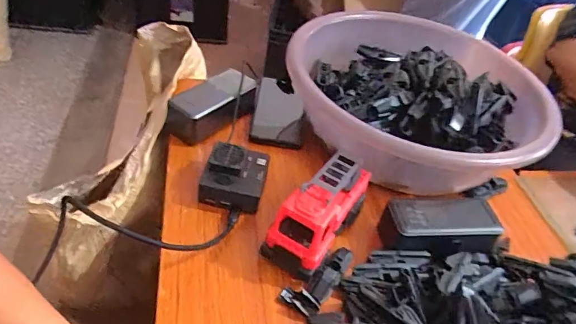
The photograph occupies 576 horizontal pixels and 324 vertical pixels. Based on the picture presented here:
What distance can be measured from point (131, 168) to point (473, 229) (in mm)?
409

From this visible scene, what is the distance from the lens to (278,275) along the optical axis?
1.512 ft

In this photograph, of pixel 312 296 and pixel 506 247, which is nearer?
pixel 312 296

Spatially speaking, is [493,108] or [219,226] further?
[493,108]

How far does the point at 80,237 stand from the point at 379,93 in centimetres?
41.5

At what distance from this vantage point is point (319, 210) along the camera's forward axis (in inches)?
16.60

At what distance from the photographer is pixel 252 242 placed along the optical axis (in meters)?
0.492

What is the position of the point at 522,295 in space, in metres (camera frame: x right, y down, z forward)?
(0.240, 0.136, 0.444)

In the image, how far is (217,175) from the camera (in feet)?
1.664

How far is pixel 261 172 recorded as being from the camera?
524mm

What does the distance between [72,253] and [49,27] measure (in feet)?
6.857

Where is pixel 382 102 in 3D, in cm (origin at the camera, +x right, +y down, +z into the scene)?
(12.7, -8.0, 58.4)

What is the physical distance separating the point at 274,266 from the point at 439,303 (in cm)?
17.0

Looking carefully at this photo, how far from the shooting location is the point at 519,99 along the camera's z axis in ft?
2.224

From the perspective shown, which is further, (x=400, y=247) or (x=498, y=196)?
(x=498, y=196)

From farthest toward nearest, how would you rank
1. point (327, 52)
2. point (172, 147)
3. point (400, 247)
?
point (327, 52) → point (172, 147) → point (400, 247)

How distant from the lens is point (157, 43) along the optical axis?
823 millimetres

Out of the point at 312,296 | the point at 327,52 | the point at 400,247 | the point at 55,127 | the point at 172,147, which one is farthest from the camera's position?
the point at 55,127

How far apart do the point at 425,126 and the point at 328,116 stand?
140mm

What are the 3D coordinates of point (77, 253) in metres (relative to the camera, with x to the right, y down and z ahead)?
(-0.235, 0.102, 0.495)

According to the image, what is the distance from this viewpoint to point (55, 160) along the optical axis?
154.4cm

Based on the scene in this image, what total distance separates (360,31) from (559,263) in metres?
0.447

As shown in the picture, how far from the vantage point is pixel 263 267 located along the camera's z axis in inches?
18.32
